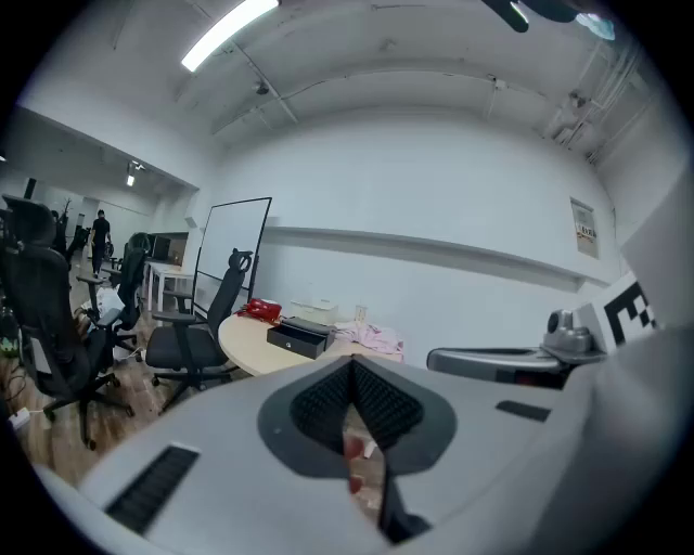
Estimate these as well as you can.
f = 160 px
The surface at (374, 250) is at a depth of 138 cm.
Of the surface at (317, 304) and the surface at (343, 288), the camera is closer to the surface at (317, 304).
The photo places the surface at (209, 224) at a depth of 173 cm.
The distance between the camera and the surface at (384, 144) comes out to 128 cm.
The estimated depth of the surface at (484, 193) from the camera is 101 cm.
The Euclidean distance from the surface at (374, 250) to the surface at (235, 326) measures 114 cm.
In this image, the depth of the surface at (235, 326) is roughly 70 cm.
